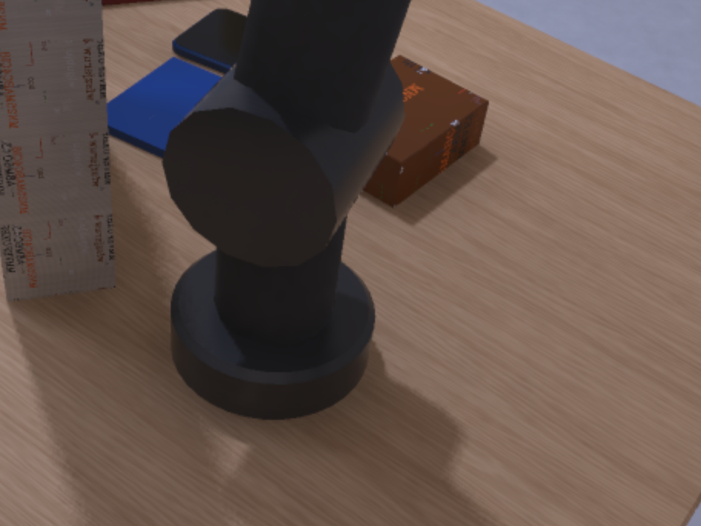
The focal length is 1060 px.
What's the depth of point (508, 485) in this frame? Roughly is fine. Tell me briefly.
That's 52 cm.
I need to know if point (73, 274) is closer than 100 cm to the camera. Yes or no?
Yes.
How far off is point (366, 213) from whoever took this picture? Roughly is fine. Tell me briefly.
The camera is 67 cm from point (366, 213).
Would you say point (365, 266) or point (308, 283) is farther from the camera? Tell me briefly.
My answer is point (365, 266).
